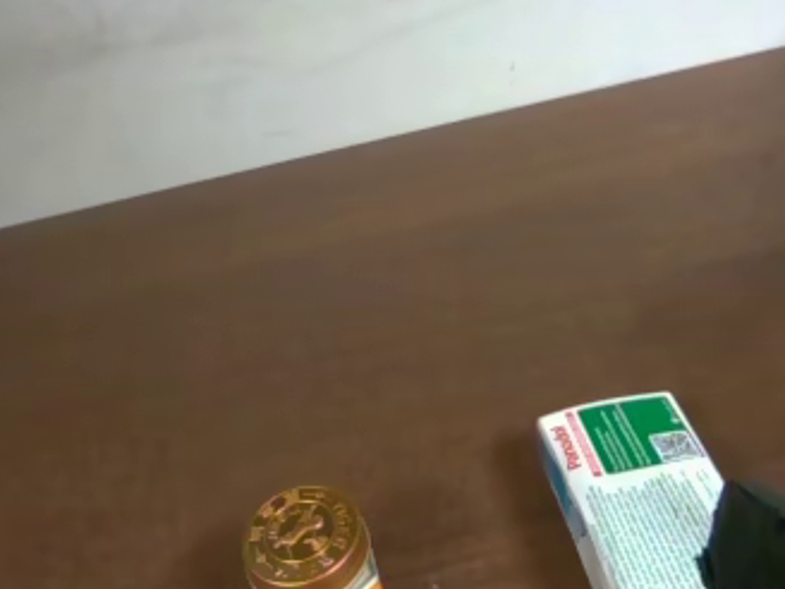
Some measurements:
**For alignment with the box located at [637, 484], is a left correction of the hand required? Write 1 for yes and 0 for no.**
0

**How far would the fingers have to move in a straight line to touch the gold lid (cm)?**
About 15.5 centimetres.

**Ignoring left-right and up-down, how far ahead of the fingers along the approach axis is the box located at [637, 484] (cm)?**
About 12.7 centimetres.

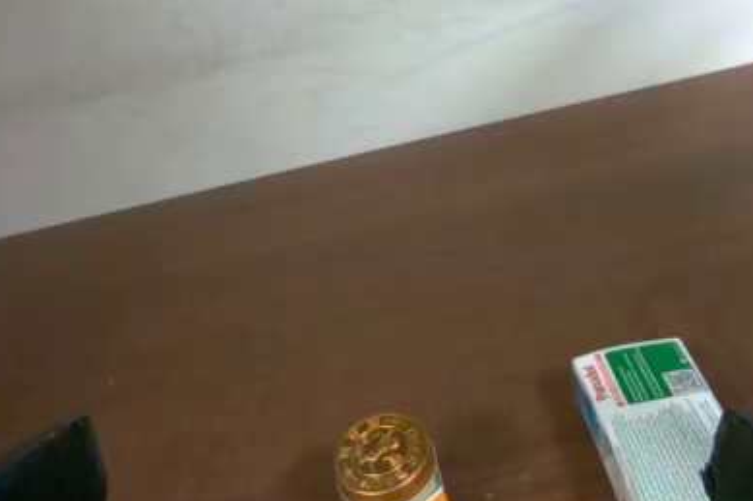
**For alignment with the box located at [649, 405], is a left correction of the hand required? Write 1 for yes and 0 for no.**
0

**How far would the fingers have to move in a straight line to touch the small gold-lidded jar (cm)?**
About 15.2 centimetres.

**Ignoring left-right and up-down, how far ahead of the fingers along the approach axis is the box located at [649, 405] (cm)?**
About 13.2 centimetres.

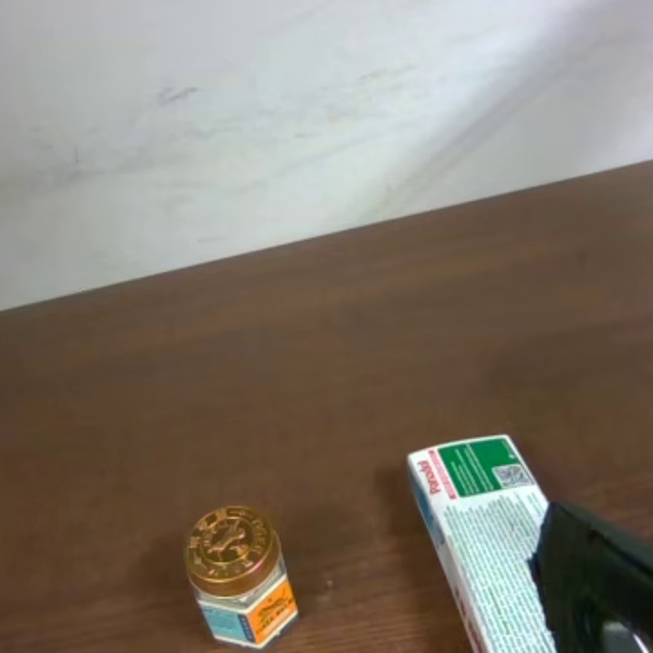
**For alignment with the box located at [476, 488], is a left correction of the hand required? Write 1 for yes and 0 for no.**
0

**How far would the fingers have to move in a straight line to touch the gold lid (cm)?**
About 15.5 centimetres.

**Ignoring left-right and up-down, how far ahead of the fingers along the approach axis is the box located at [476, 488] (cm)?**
About 13.7 centimetres.

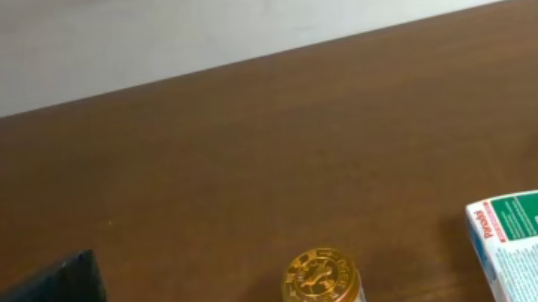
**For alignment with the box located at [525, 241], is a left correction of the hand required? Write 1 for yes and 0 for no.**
0

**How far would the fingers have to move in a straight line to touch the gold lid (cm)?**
About 15.6 centimetres.

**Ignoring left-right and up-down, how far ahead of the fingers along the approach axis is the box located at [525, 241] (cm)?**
About 13.2 centimetres.

